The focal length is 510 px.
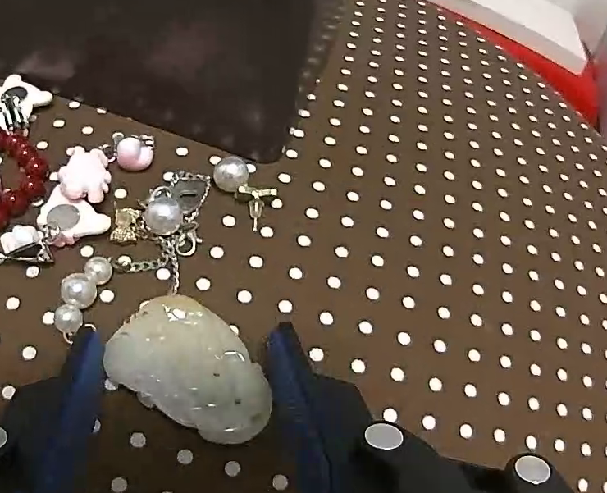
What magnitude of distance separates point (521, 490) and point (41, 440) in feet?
0.261

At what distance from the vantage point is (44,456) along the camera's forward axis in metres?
0.070

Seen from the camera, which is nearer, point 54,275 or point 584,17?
point 54,275

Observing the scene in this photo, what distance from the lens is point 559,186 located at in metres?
0.203

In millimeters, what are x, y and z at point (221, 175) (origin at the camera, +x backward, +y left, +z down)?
(-156, 25, -22)

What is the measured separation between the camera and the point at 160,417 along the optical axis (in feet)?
0.384

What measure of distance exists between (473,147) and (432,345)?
96mm

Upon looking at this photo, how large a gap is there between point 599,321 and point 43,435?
0.181 meters

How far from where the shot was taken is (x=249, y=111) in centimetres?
15.5

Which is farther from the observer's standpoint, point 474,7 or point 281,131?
point 474,7

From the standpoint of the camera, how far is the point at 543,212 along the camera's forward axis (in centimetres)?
19.1

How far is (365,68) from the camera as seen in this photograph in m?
0.220

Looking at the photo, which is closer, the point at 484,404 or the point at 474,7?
the point at 484,404

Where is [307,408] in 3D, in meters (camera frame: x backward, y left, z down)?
(-0.091, -0.002, 0.030)

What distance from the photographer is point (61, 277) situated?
13.1cm

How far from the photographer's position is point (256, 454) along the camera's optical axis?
118 mm

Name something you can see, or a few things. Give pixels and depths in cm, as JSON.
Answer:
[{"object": "dark open box", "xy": [141, 21], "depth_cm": 13.8}, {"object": "carved jade pendant", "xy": [190, 381], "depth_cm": 11.3}, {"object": "round table", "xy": [436, 250], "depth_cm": 16.7}]
